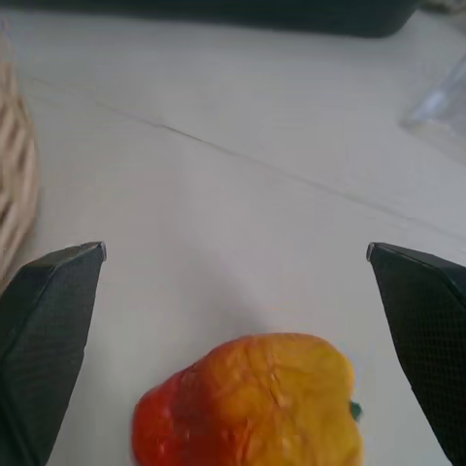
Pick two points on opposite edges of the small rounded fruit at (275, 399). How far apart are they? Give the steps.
True span ~ 6.7 cm
Opposite edges: (141, 399), (350, 399)
Span in pixels = 350 - 141 = 209 px
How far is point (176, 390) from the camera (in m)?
0.12
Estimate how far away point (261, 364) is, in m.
0.11
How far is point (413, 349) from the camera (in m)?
0.08
